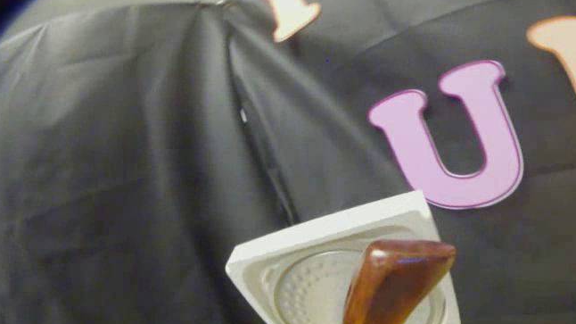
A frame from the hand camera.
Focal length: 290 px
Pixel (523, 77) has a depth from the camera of 13.7 in.
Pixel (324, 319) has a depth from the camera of 10.0 in.
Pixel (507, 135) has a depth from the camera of 15.2 in.
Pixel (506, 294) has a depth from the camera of 15.6 in.
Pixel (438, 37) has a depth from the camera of 17.7 in.
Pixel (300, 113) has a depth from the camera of 28.5 in.
